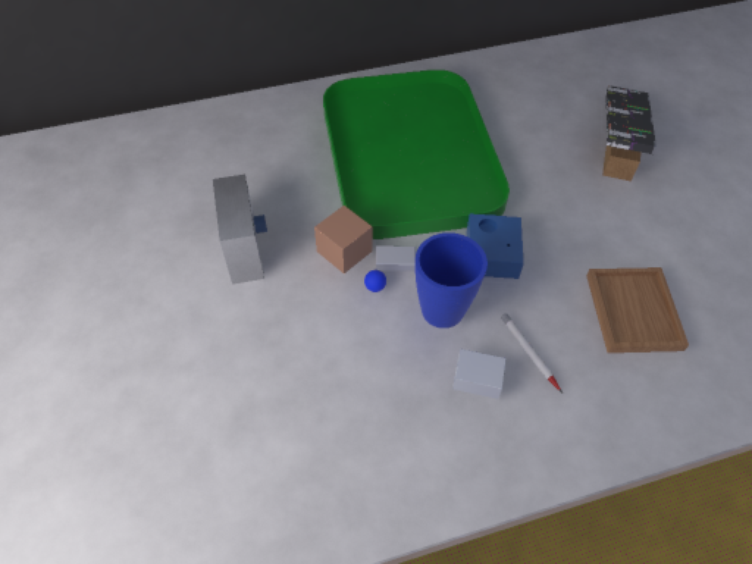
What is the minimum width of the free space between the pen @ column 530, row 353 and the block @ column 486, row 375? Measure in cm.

3.7

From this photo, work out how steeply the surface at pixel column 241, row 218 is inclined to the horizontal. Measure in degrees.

0

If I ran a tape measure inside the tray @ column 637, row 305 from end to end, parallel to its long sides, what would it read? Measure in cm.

10.3

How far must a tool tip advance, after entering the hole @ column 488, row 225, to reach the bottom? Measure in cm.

1.0

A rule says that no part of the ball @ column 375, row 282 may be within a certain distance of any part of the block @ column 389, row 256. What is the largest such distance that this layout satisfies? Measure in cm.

1.2

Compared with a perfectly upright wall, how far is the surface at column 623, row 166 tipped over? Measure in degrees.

1

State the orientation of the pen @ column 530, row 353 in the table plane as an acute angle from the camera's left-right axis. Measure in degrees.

62

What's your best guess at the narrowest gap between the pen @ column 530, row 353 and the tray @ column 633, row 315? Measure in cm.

7.8

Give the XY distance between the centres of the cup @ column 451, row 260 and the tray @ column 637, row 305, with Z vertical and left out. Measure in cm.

24.0

